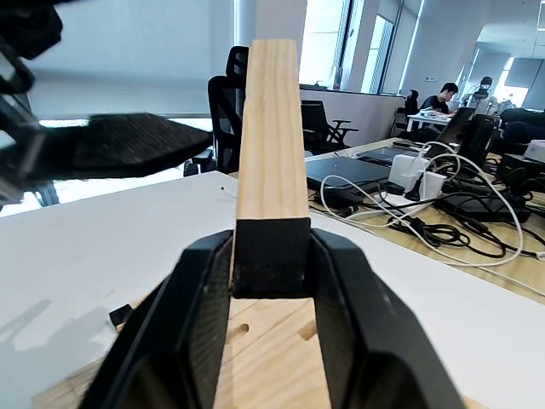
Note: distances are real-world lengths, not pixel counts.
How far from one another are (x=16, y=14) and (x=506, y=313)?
0.509 m

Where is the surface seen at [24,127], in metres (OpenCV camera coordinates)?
(-0.096, -0.036, 0.099)

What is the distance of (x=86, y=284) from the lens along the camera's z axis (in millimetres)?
315

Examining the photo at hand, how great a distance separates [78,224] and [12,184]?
403mm

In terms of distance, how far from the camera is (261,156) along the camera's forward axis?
11.0cm

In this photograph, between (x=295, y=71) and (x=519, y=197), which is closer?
(x=295, y=71)

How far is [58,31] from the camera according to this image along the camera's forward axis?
0.401 ft

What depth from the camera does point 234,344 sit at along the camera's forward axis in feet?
0.773

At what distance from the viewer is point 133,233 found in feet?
1.372

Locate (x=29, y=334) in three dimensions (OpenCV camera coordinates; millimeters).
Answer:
(-237, 112, 250)

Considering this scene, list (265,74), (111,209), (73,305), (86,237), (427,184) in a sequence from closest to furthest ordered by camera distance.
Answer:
(265,74) < (73,305) < (86,237) < (111,209) < (427,184)

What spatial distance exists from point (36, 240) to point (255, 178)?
0.443m

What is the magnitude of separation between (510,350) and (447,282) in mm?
110

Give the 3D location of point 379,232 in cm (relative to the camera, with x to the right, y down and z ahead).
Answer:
(21.0, 2.4, 50.7)

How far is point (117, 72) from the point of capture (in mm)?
1296

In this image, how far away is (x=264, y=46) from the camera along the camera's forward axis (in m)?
0.149

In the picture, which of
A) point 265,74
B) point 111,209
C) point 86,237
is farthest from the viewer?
point 111,209

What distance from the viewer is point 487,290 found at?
0.368 meters

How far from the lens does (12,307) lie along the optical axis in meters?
0.275

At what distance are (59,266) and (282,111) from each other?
14.72 inches

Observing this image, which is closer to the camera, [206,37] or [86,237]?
[86,237]

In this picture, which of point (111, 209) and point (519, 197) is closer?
point (111, 209)

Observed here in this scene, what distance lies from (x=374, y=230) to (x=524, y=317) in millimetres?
244
